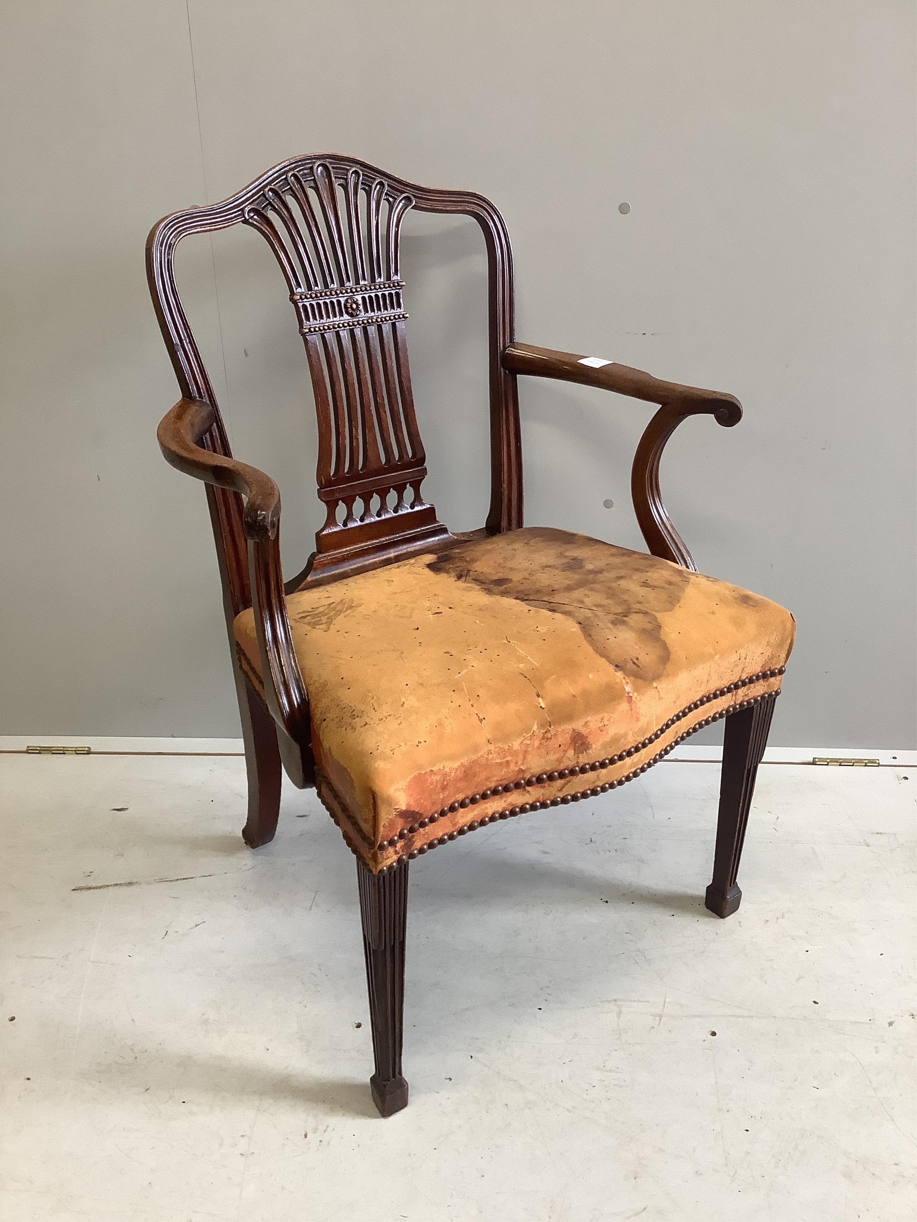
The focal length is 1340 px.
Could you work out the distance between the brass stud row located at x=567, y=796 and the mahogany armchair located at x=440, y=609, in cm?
approx 22 cm
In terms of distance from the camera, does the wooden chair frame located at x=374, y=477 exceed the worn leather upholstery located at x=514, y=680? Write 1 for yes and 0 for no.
1
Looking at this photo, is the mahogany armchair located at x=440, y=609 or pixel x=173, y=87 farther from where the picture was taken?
Pixel x=173, y=87 is further.
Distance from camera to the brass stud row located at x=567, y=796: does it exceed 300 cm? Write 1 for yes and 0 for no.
0
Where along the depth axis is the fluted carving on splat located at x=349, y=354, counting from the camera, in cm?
The depth is 146 cm.
